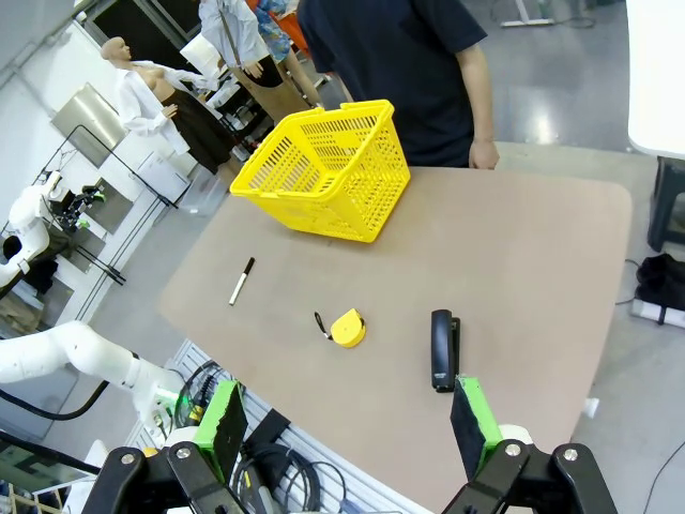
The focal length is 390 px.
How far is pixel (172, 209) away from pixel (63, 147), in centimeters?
Roughly 152.1 cm.
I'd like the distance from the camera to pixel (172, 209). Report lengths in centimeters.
Roughly 417.6 cm.
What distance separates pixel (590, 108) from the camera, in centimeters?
Roughly 184.5 cm.
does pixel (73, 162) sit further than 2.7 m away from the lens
Yes.
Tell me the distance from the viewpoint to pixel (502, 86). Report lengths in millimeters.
Roughly 2344 mm.
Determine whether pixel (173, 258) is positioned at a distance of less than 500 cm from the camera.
Yes.
